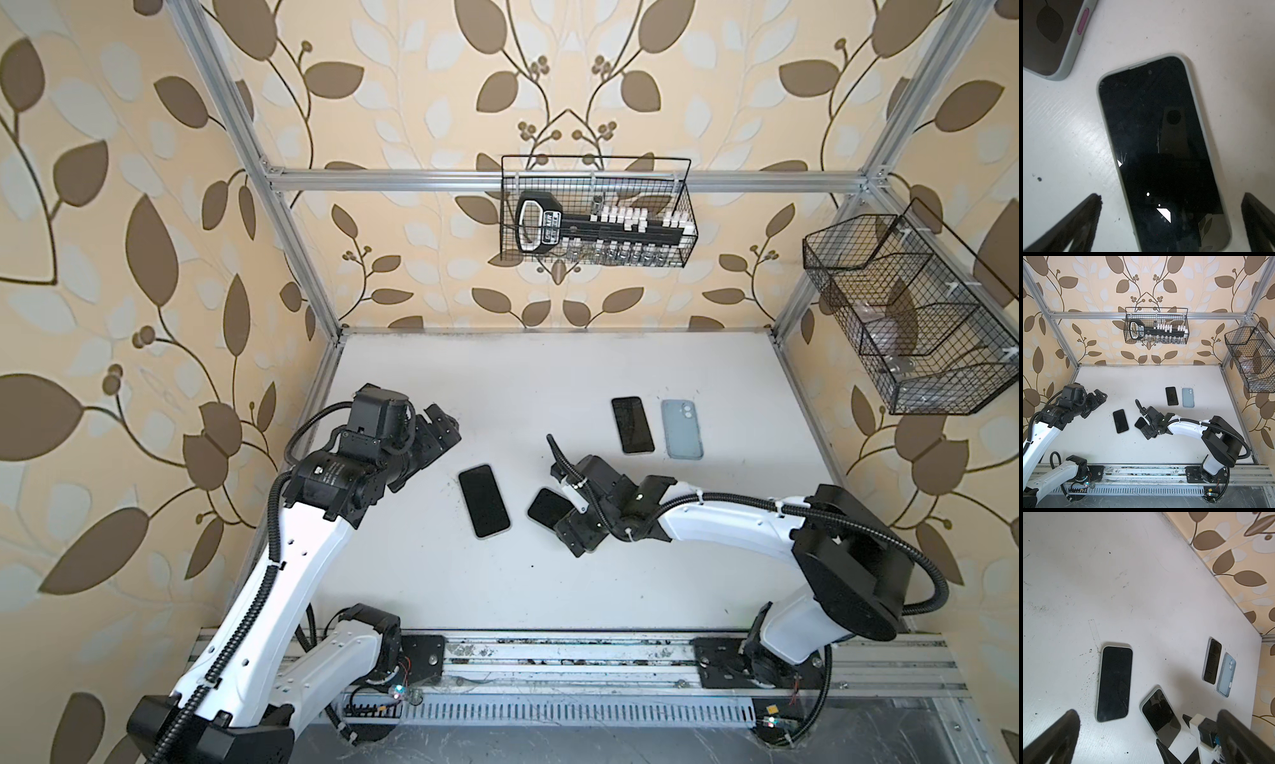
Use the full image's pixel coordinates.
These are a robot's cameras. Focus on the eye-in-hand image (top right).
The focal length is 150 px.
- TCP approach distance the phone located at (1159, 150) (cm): 3.1
